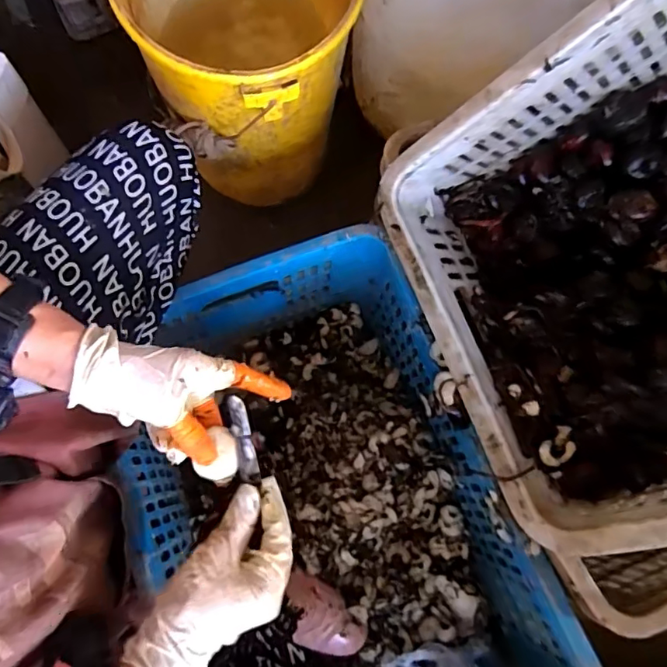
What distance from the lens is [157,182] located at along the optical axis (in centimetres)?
48.0

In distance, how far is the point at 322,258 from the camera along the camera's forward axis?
1.868ft

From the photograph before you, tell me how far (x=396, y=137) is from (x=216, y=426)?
1.173 ft

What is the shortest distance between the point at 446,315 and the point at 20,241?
0.373m

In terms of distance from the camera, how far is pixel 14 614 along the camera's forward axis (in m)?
0.328

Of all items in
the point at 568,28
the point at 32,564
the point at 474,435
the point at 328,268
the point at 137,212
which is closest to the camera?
the point at 32,564

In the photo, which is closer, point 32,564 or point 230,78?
point 32,564

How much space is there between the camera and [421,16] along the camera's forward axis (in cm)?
60.8

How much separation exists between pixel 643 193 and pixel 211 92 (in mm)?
434

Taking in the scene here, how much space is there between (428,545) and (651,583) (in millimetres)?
231

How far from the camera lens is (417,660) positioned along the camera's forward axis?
2.274ft

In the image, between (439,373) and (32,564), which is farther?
(439,373)

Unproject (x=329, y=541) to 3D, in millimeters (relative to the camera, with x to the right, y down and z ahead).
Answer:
(-8, 245, 644)

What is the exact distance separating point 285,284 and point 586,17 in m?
0.359

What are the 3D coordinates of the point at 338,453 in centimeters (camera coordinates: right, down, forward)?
(0.2, 13.7, 62.4)

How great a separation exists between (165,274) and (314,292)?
0.699ft

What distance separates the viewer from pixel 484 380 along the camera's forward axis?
0.470m

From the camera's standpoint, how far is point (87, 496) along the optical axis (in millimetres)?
402

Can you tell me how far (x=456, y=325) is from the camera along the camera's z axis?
0.480 m

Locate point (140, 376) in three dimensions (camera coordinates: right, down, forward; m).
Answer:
(-0.134, 0.029, 0.357)

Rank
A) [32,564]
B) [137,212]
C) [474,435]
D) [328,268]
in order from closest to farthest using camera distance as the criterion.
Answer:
1. [32,564]
2. [137,212]
3. [474,435]
4. [328,268]

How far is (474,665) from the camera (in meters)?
0.659

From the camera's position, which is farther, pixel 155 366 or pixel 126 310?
pixel 126 310
